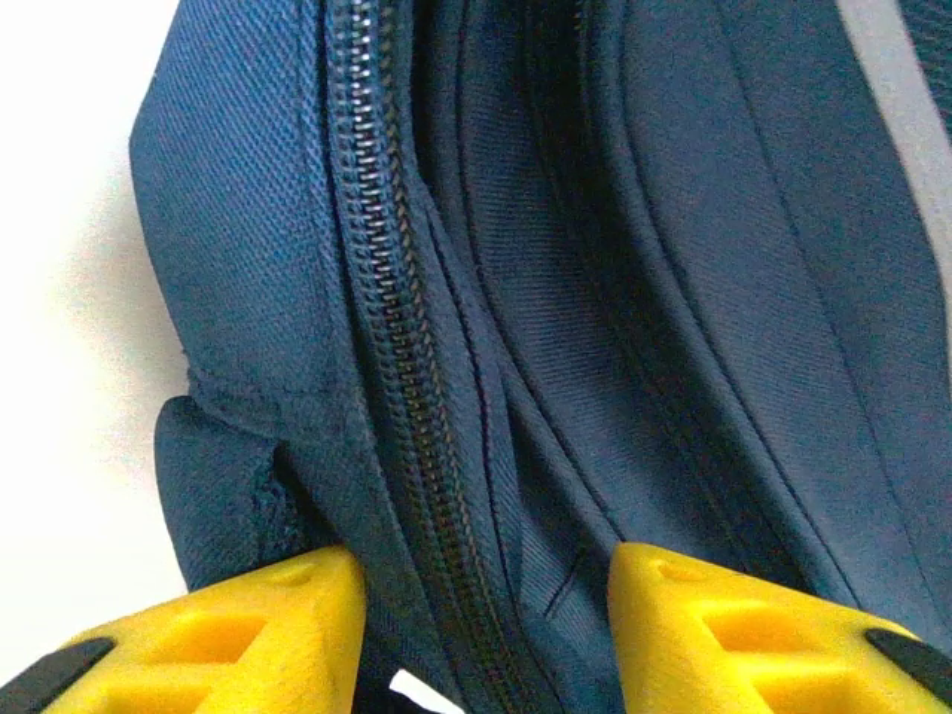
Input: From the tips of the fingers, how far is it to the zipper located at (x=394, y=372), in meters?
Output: 0.041 m
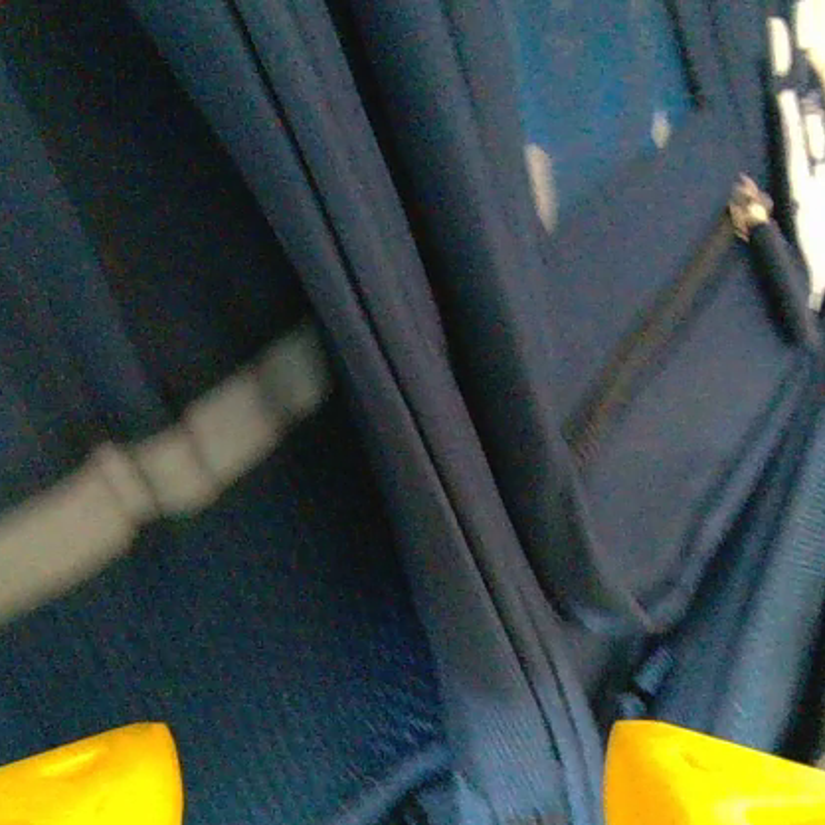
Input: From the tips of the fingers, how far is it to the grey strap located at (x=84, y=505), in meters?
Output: 0.059 m
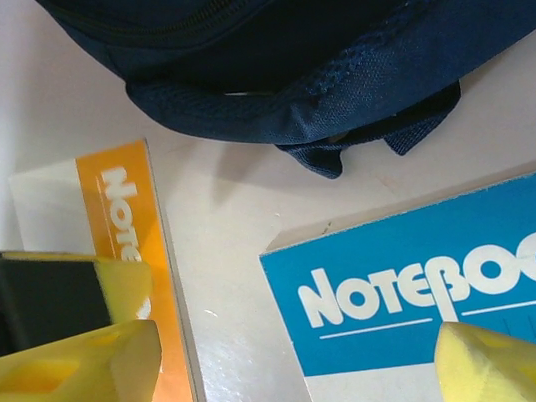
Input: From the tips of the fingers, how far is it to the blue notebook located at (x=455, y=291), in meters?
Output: 0.081 m
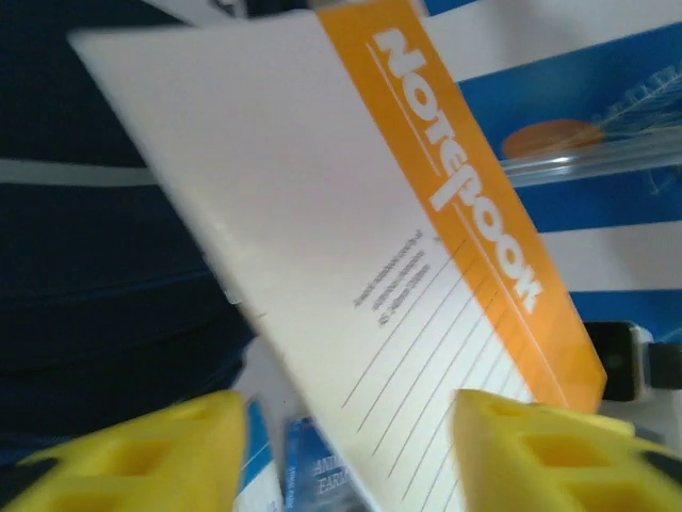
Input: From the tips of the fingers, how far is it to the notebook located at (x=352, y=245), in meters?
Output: 0.046 m
